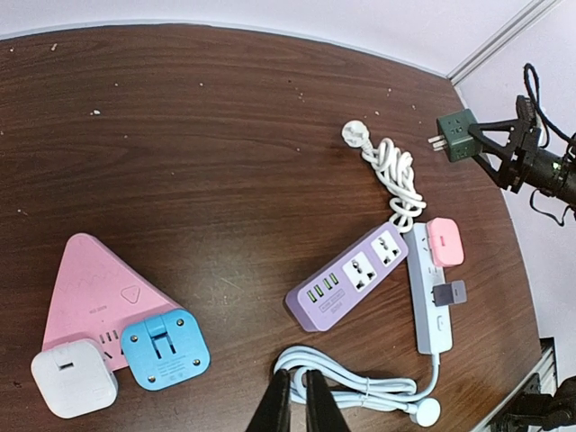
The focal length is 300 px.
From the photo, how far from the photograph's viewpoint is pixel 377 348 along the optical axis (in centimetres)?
33.0

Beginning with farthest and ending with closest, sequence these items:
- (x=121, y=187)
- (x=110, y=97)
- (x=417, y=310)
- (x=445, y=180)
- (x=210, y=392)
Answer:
(x=445, y=180) → (x=417, y=310) → (x=110, y=97) → (x=121, y=187) → (x=210, y=392)

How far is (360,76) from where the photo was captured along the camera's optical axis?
48.8 centimetres

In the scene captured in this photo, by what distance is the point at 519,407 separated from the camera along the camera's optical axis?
374 millimetres

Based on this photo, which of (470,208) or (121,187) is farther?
(470,208)

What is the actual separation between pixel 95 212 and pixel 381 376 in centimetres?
36.3

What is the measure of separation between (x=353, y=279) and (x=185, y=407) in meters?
0.212

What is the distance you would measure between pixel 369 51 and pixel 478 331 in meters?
0.558

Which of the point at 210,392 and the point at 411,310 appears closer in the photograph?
the point at 210,392

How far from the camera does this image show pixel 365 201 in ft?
1.290

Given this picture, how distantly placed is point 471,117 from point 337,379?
15.29 inches

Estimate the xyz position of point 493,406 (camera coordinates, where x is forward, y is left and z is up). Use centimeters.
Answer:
(37.6, -33.7, -31.0)

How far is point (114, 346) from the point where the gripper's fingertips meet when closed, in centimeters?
18.9

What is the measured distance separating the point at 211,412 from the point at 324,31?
1.977 ft

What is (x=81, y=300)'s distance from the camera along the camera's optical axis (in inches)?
7.70

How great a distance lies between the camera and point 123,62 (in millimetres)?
319

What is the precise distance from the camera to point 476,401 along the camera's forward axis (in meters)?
0.365

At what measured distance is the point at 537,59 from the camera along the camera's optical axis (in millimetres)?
465

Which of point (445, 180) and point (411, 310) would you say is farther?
point (445, 180)

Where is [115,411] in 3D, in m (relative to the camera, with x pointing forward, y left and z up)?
(0.207, 0.164, -0.171)

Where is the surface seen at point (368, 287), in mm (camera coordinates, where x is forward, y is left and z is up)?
(316, -78, -68)

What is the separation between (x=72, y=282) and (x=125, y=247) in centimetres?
7.2

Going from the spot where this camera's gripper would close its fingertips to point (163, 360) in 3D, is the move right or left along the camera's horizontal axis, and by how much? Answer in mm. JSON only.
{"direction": "left", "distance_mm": 104}

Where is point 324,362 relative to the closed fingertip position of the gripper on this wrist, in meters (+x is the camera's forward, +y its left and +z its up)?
(0.189, -0.028, -0.085)

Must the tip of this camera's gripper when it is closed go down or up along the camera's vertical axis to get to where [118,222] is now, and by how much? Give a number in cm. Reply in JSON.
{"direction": "up", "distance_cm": 5.5}

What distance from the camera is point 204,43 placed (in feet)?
1.244

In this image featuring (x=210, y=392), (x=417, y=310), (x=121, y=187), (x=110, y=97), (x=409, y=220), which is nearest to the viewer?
(x=210, y=392)
